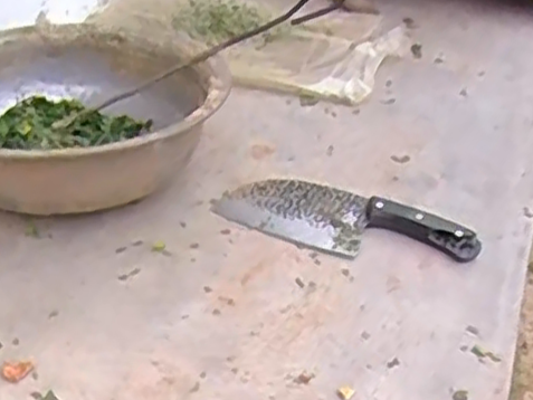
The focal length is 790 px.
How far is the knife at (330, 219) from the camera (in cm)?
77.0
